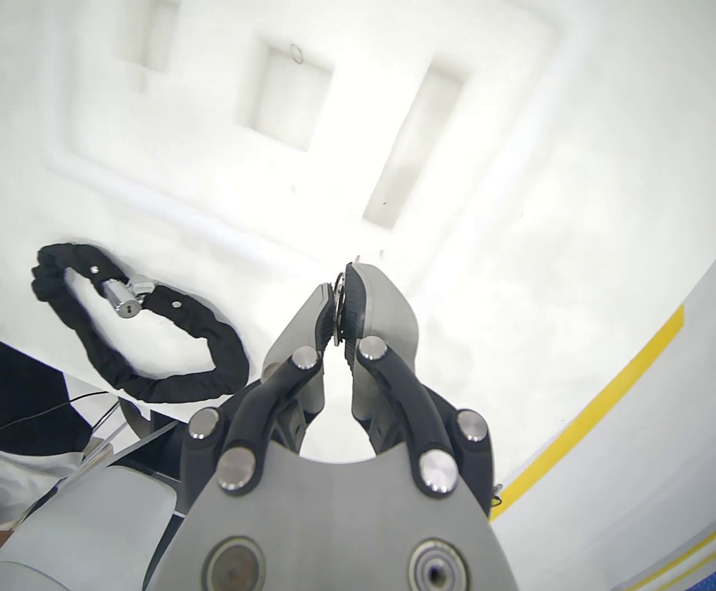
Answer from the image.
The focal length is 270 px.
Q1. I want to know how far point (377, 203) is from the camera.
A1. approx. 18.3 cm

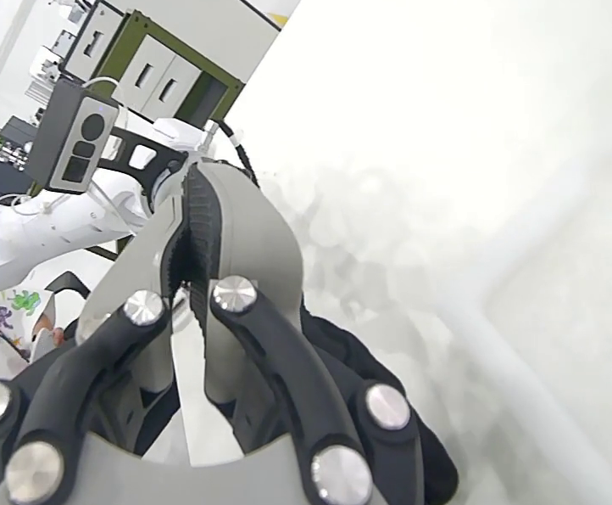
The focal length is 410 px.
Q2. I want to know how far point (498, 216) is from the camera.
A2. approx. 27.4 cm

